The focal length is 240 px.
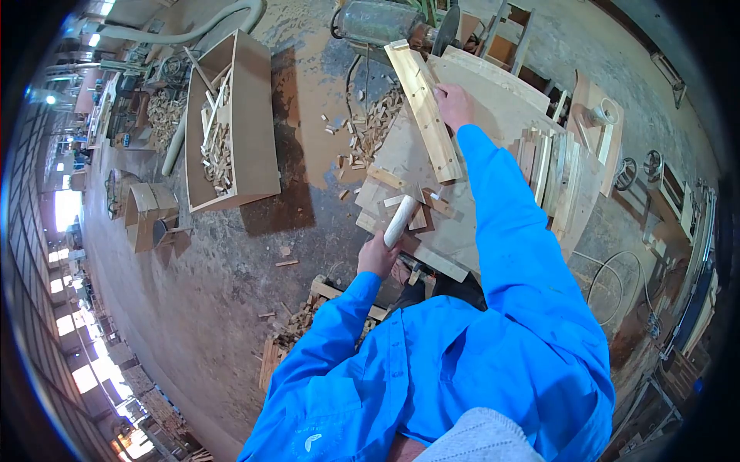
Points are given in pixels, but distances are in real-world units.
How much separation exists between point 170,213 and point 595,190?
3.221m

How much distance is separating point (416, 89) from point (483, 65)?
0.235m

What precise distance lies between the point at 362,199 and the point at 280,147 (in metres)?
1.269

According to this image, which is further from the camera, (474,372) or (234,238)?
(234,238)

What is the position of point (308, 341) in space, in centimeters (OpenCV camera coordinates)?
(-11.7, 20.0, 39.6)

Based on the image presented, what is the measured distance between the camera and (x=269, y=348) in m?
0.974

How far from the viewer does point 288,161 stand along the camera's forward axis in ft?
5.154

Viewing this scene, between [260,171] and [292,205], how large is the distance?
0.340 metres

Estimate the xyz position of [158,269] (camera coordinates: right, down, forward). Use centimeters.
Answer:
(-306.3, 52.8, 235.4)

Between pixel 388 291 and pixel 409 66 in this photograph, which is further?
pixel 388 291

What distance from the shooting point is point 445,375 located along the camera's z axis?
0.219 metres

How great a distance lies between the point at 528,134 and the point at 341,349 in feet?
2.180

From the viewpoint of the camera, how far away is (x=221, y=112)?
4.271 feet

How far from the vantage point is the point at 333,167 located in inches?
58.68

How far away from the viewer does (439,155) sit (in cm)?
54.0

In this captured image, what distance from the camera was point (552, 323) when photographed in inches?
6.61

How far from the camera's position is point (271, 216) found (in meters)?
1.657

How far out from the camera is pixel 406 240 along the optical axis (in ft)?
2.038

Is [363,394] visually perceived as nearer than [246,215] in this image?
Yes

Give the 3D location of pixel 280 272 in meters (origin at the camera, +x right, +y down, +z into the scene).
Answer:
(-0.697, 0.309, 1.720)

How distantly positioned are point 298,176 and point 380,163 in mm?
1139

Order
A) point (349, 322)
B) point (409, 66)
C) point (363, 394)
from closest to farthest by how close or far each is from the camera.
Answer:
point (363, 394) < point (349, 322) < point (409, 66)

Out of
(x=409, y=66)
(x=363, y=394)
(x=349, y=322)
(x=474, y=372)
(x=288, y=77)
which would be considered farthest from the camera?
(x=288, y=77)
